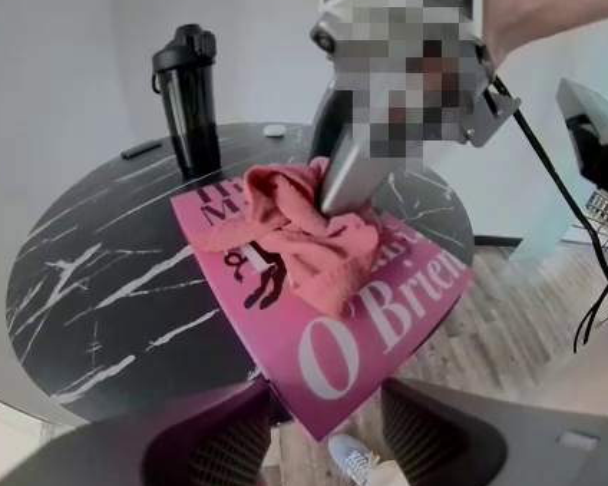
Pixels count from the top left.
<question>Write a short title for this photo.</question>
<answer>Wiping a Book Cover</answer>
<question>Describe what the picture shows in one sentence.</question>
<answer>A gripper holds a crumpled pink cloth against a bright pink book at a round black marble-patterned table, with a dark shaker bottle standing behind it.</answer>
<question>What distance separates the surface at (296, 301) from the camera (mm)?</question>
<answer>121</answer>
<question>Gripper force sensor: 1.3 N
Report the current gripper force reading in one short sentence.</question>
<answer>The gripper force sensor reads 1.3 N.</answer>
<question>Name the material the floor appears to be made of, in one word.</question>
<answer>Wood</answer>
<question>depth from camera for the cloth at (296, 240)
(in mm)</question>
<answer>130</answer>
